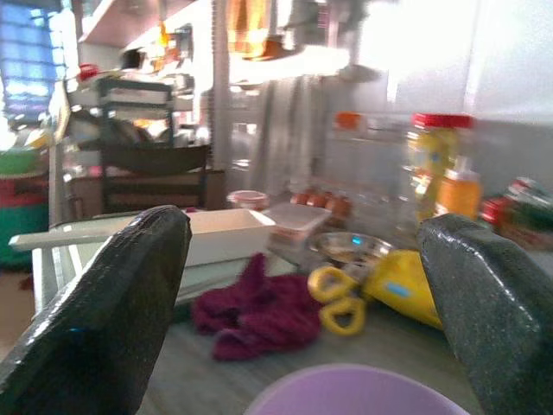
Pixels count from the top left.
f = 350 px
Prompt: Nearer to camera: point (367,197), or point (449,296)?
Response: Point (449,296).

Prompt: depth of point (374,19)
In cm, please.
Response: Approx. 80.4 cm.

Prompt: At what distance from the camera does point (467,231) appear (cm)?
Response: Approx. 7.8 cm.

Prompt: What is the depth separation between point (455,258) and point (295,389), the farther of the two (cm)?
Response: Approx. 15.0 cm.

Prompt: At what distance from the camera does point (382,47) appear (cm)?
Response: Approx. 79.8 cm.

